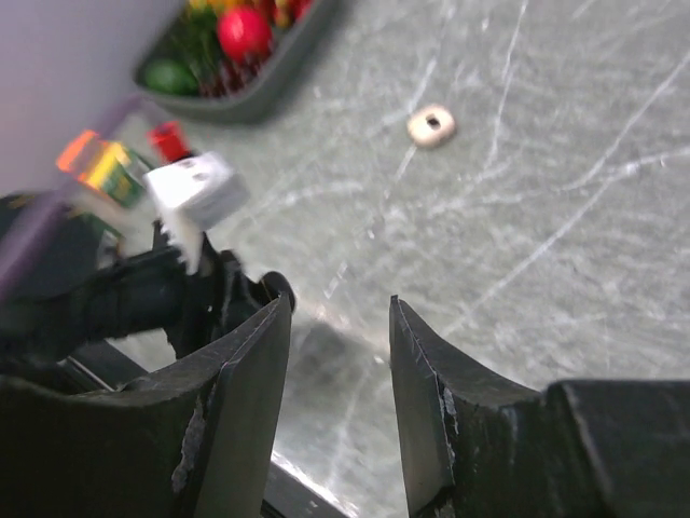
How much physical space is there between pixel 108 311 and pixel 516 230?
1.240 feet

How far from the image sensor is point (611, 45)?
51.9cm

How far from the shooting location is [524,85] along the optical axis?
52.6 centimetres

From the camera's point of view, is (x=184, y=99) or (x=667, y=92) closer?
(x=667, y=92)

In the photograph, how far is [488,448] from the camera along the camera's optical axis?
0.05 metres

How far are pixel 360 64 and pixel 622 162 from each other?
37.2 cm

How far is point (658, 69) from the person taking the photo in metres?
0.49

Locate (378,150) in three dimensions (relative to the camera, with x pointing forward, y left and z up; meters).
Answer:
(0.538, -0.033, 0.134)

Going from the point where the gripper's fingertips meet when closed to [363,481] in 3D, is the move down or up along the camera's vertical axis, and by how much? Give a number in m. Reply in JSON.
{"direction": "down", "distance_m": 0.182}

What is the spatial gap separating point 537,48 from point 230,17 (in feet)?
1.42

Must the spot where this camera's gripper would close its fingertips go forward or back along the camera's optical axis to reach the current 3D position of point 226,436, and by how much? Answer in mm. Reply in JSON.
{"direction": "back", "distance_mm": 70}

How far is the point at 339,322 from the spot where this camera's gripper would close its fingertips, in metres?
0.30

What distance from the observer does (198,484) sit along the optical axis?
0.07 meters

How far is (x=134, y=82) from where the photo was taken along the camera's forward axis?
639 millimetres

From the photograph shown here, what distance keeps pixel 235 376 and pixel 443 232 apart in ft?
1.32

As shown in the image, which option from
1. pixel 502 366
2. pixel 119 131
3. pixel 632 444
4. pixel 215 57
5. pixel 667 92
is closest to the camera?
pixel 632 444

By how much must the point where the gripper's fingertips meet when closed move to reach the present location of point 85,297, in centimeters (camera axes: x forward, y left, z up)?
(8.7, 14.5, -0.4)

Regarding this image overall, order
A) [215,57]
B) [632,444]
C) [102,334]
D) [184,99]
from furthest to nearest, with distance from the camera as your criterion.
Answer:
1. [215,57]
2. [184,99]
3. [102,334]
4. [632,444]

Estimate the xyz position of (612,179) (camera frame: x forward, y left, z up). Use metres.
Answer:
(0.442, -0.274, 0.081)

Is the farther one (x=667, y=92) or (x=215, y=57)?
(x=215, y=57)

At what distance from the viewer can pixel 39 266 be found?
0.20 m

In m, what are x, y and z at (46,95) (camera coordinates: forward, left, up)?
(0.644, 0.470, 0.248)

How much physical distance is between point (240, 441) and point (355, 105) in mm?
554

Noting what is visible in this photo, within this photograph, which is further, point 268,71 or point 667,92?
point 268,71

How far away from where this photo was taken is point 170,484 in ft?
0.20

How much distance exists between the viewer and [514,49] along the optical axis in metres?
0.56

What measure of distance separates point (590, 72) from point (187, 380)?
1.937 ft
